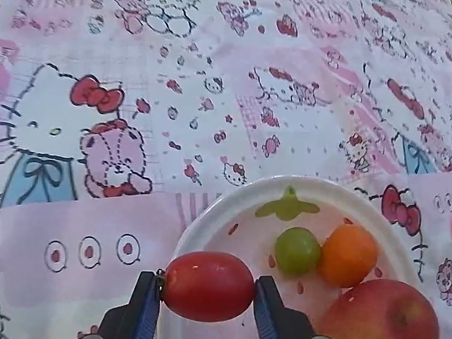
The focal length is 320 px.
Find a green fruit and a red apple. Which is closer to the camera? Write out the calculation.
Green fruit: pixel (297, 252), depth ≈ 19.6 cm
Red apple: pixel (383, 320), depth ≈ 14.3 cm
Compare the depths: 14.3 < 19.6
Closer to the camera: red apple
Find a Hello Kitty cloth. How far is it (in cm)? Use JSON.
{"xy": [100, 89], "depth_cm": 22.8}
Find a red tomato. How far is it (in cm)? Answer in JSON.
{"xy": [210, 285], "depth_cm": 10.8}
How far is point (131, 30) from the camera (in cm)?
26.2
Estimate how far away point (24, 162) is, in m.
0.179
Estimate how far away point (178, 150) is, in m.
0.217
